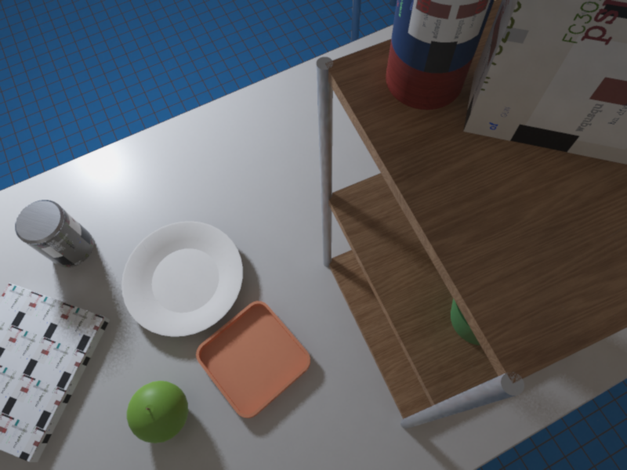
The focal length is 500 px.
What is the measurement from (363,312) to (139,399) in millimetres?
343

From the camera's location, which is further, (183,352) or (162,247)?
(162,247)

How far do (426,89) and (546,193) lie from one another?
0.111 meters

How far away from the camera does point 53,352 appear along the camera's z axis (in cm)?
75.5

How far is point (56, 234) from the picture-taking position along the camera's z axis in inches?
29.24

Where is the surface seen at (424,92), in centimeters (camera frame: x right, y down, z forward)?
(8.0, -10.3, 36.1)

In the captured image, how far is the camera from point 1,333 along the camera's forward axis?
770 mm

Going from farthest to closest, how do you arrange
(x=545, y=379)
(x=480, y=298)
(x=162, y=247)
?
(x=162, y=247) > (x=545, y=379) > (x=480, y=298)

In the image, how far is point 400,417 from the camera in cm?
72.5

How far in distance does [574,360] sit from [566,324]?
515mm

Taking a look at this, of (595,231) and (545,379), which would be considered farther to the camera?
(545,379)

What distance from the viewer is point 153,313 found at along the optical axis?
0.786 metres

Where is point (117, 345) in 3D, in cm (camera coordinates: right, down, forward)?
(-30.5, 17.3, 77.9)

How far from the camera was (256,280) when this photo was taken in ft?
2.675

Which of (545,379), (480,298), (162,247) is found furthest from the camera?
(162,247)

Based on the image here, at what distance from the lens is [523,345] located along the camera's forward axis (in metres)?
0.306

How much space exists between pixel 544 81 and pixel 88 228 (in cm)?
77.2

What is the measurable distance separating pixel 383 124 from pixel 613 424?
4.757ft

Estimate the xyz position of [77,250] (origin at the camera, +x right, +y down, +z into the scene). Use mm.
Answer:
(-379, 25, 804)

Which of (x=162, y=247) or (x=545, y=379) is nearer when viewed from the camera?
(x=545, y=379)

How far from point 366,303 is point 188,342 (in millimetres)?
284

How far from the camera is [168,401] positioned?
2.219ft

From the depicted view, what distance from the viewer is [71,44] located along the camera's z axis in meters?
2.050
